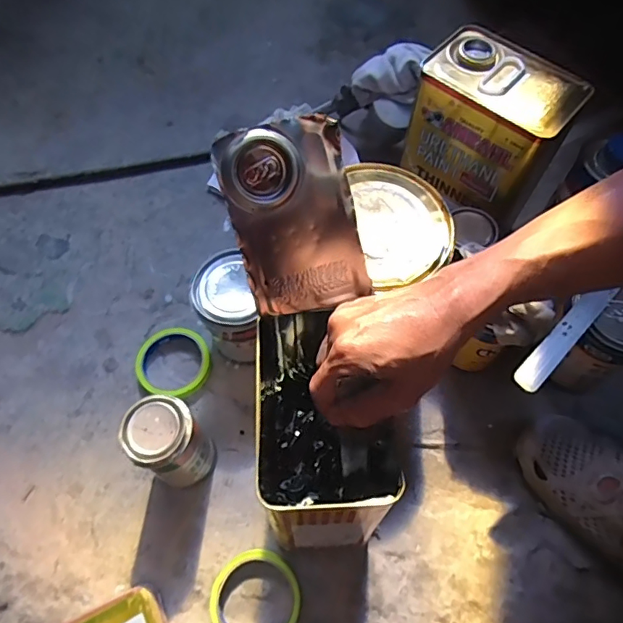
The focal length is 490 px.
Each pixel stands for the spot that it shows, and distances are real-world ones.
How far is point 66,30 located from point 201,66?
34.9cm

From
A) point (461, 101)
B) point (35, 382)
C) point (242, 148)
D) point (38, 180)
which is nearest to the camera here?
point (242, 148)

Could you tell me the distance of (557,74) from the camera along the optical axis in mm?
550

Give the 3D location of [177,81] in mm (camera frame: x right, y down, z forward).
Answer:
(-262, -448, 962)

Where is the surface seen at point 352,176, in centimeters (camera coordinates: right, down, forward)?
(4.4, -14.5, 53.2)

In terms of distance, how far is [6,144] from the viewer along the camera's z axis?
2.981 ft

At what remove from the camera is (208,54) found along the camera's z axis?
996 millimetres

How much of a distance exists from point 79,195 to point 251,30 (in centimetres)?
51.5

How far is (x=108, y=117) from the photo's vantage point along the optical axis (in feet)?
3.021

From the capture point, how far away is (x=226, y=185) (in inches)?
14.75

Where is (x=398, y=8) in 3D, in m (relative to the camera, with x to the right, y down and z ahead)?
(0.178, -0.622, 1.013)

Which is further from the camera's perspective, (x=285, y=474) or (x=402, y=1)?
(x=402, y=1)

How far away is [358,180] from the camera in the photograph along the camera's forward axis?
0.529 metres

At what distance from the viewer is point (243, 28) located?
1.031 m

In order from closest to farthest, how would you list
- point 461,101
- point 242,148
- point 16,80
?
point 242,148, point 461,101, point 16,80

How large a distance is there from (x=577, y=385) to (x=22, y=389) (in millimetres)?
726

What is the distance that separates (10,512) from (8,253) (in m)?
0.399

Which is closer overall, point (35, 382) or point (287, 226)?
point (287, 226)

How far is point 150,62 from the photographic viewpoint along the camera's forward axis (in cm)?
99.0

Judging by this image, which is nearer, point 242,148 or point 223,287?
point 242,148

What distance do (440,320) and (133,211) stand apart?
2.096 feet

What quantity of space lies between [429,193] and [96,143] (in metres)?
0.649

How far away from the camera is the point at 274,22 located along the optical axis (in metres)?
1.052
